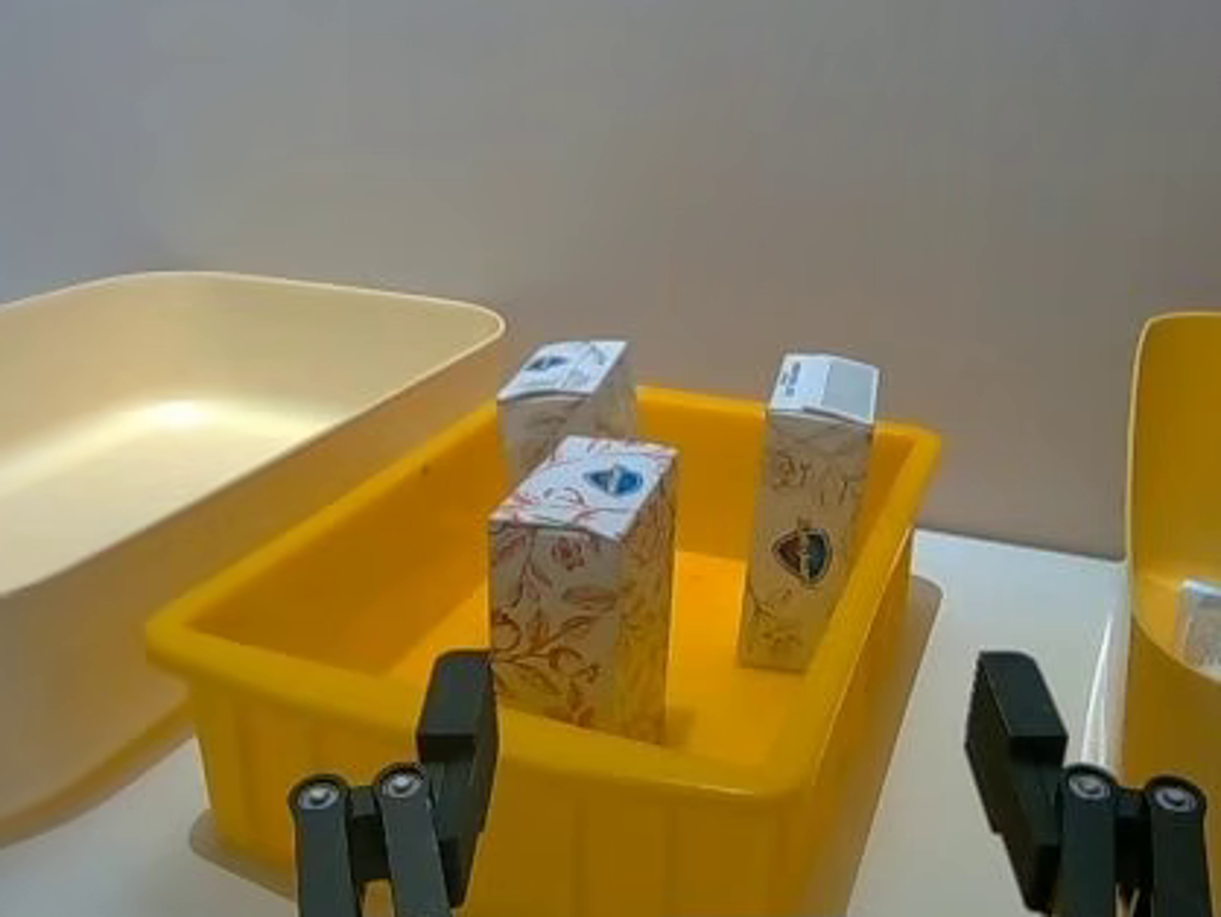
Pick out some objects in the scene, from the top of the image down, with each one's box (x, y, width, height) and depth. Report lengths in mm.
1. white patterned box: [497, 342, 140, 140], 380 mm
2. white patterned box: [739, 353, 140, 319], 370 mm
3. white patterned box: [488, 438, 190, 304], 288 mm

